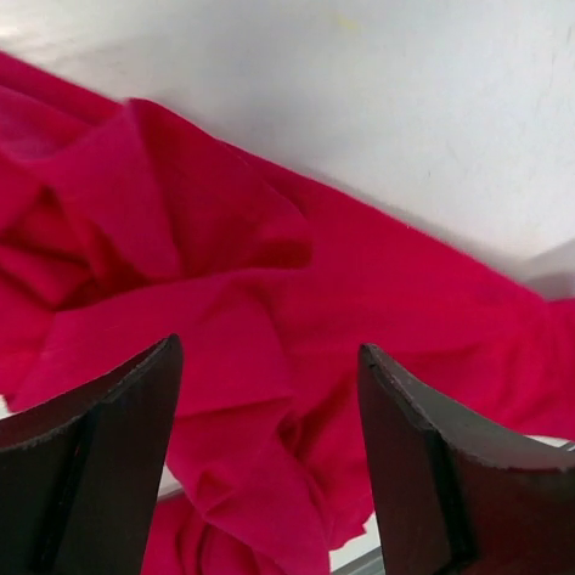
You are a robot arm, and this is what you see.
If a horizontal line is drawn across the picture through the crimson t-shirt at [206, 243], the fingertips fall below it.
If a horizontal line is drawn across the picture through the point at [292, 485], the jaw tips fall above it.
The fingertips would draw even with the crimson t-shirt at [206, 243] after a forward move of 73 mm.
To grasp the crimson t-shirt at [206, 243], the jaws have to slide left.
